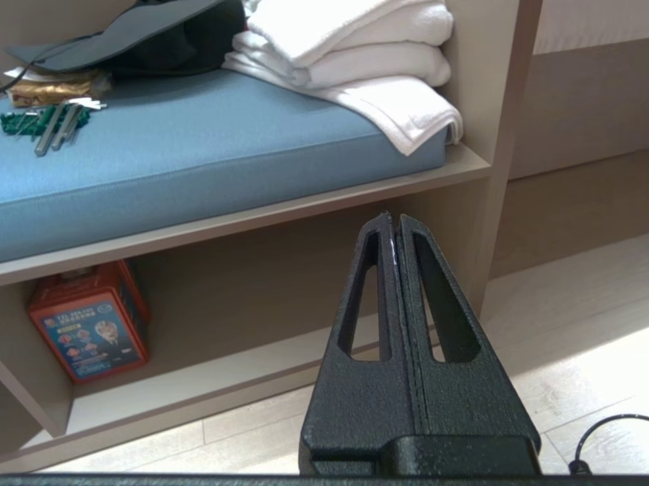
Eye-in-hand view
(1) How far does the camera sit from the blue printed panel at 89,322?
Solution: 30.8 inches
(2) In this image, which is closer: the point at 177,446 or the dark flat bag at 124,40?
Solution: The dark flat bag at 124,40
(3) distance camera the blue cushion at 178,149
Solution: 24.1 inches
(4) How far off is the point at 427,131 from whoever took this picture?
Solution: 25.5 inches
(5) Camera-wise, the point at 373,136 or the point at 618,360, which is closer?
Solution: The point at 373,136
